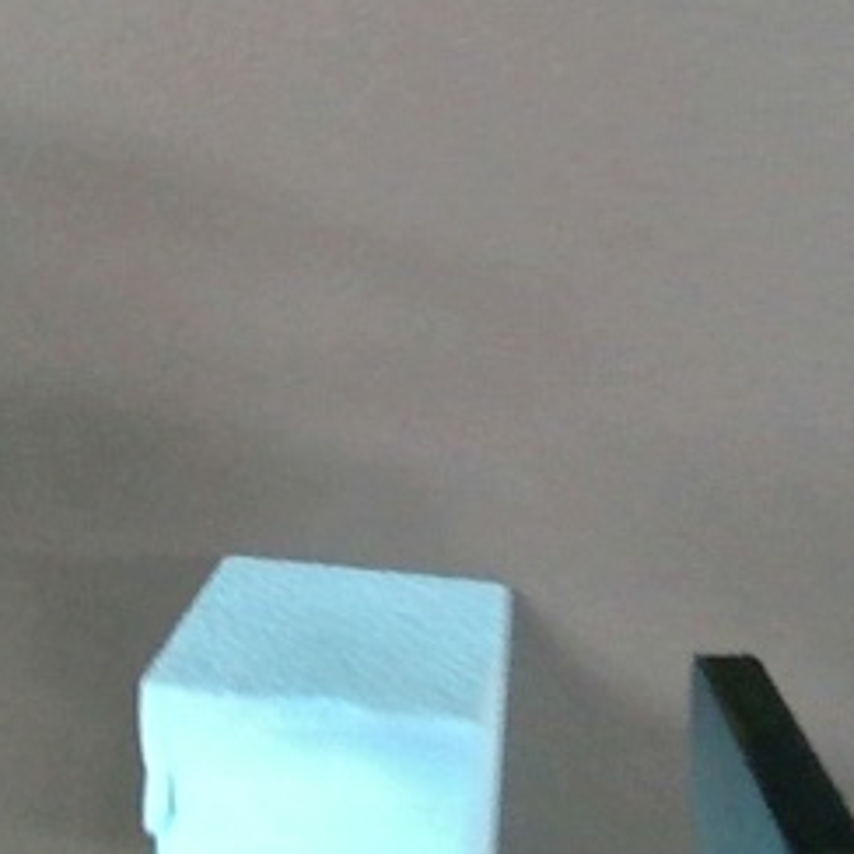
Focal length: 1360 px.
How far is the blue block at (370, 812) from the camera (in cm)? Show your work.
Actual size ≈ 6.0 cm
Edge pixels: (146, 788), (497, 826)
Apparent size = √((497 - 146)² + (826 - 788)²) = 353 px
Depth = focal length · actual size / apparent size = 1360 · 6.0 / 353 = 23.1 cm
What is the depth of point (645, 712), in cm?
27.0
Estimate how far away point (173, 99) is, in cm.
26.6
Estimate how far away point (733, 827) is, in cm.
13.1
